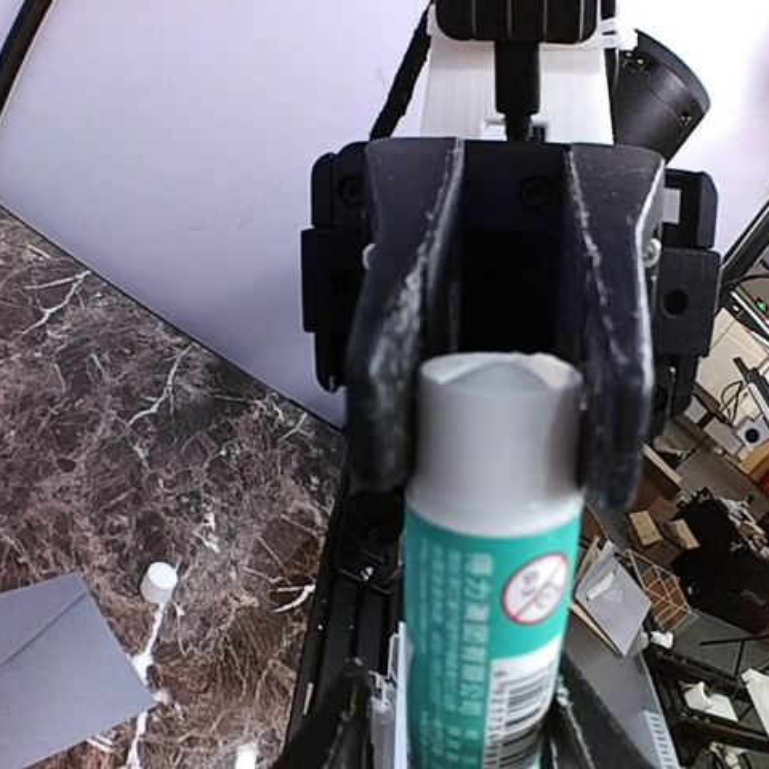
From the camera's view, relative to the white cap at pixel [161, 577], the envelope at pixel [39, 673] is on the left.
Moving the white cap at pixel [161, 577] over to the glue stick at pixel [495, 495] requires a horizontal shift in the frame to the right.
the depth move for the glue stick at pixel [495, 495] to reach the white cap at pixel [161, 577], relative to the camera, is farther
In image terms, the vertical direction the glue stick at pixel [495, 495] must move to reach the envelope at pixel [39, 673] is down.
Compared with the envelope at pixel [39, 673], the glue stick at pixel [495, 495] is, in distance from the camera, closer.
